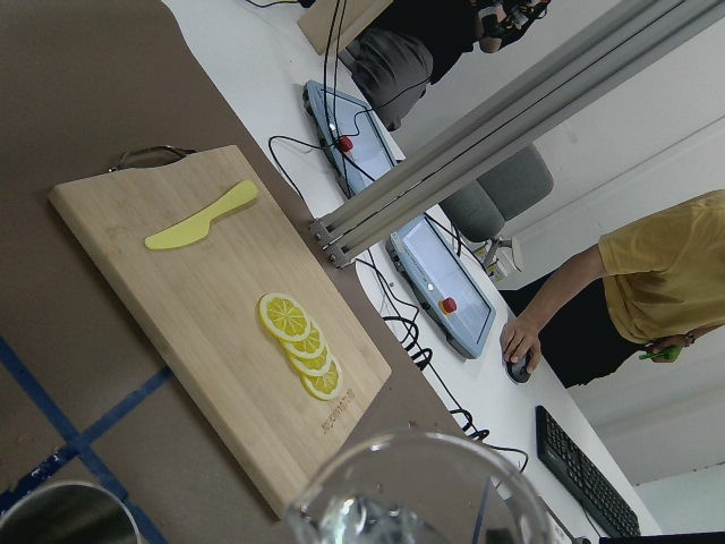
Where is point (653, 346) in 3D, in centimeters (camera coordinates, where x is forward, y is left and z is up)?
(149.7, -82.7, -21.7)

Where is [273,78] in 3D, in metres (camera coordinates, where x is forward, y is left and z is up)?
(1.008, 0.174, 0.368)

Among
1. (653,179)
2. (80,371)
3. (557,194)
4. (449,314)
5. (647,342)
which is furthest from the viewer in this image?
(557,194)

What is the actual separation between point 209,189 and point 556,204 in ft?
7.149

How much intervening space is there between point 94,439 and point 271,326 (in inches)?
7.24

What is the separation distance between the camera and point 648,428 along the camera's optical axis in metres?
2.306

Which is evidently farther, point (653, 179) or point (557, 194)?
point (557, 194)

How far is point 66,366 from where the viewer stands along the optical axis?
0.370m

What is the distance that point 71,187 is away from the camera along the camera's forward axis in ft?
1.378

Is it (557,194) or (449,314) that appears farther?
(557,194)

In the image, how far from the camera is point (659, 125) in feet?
7.075

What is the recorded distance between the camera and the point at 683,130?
83.85 inches

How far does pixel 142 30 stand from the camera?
0.607 m

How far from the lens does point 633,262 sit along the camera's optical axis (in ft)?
4.170

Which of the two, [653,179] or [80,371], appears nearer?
[80,371]

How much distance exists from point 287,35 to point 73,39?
2.288 feet

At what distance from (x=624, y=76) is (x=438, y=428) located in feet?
1.495

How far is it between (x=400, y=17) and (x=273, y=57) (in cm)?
58.6

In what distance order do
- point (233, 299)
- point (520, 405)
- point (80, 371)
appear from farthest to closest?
point (520, 405)
point (233, 299)
point (80, 371)

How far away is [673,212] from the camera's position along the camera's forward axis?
1224mm

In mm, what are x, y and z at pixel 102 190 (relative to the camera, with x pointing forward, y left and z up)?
(440, 220, 67)

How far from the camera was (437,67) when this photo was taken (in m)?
1.597

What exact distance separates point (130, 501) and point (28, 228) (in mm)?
216
